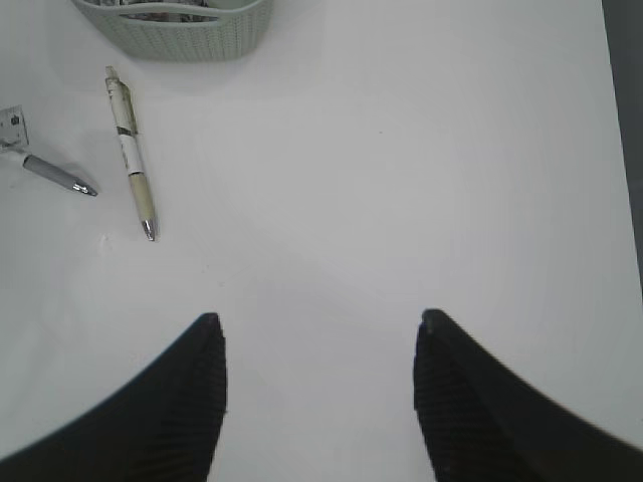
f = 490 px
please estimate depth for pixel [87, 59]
41.6 centimeters.

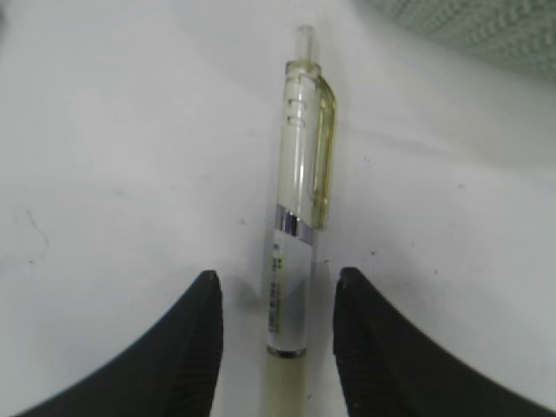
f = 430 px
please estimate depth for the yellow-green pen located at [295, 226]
12.3 centimeters.

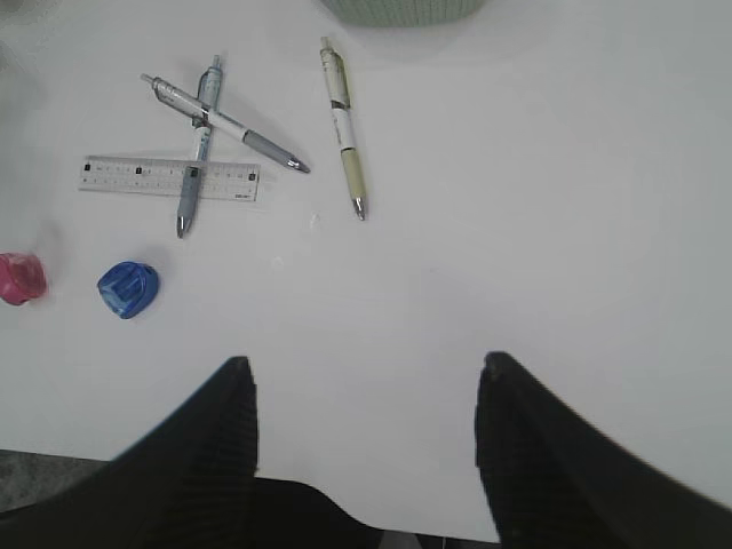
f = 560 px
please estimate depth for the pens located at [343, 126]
42.5 centimeters.

